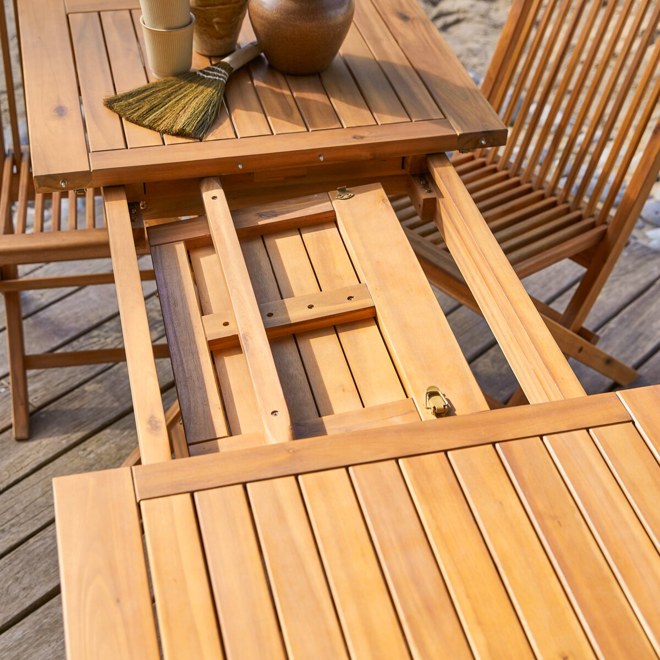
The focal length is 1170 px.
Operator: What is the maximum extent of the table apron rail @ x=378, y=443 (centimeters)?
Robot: 72.7 cm
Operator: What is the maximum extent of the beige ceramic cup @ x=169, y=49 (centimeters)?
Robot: 13.6 cm
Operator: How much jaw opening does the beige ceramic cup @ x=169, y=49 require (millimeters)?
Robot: 95 mm
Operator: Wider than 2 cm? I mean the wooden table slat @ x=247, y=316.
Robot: Yes
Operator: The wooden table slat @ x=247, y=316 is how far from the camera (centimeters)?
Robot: 191.6 cm
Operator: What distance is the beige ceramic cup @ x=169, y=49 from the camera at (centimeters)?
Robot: 227.3 cm
